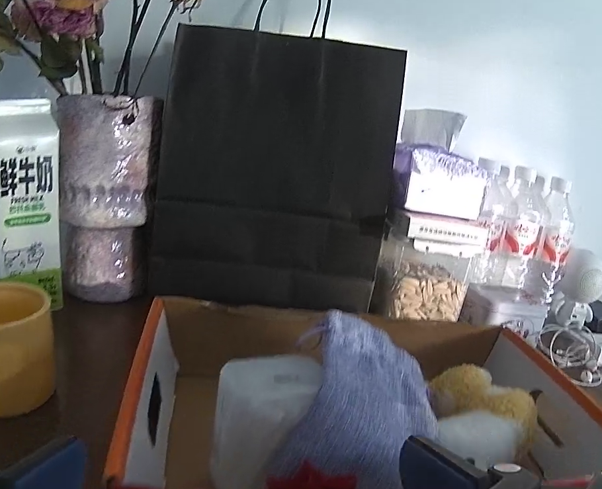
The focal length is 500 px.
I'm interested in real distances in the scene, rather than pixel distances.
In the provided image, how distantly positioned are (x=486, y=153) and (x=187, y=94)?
413 mm

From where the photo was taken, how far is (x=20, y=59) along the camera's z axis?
0.567 m

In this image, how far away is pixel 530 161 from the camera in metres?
0.673

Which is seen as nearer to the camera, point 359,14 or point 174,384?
point 174,384

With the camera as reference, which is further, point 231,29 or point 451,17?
point 451,17

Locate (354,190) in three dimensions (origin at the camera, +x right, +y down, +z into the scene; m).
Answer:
(0.059, -0.060, 0.542)

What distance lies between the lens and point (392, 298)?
572 millimetres

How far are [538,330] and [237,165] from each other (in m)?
0.431

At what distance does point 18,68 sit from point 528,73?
0.712 m

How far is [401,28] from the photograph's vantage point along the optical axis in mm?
612

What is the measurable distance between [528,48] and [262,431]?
0.654 metres

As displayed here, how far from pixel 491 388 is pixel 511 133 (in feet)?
1.441

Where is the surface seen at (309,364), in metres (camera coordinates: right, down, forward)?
(0.006, 0.071, 0.288)

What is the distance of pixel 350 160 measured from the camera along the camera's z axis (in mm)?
535

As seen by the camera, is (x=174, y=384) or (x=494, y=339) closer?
(x=174, y=384)

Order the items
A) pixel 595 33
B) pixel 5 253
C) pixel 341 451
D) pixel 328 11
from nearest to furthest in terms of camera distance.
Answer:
pixel 341 451, pixel 5 253, pixel 328 11, pixel 595 33

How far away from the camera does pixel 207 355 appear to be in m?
0.410

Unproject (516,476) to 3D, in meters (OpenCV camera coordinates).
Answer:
(0.047, 0.046, 0.088)

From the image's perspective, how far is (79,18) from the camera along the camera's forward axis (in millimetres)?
399

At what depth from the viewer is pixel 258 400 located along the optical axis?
0.259 meters

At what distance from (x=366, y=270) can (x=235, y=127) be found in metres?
0.215

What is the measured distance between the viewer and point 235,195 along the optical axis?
21.15 inches

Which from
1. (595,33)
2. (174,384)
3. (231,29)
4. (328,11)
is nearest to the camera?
(174,384)
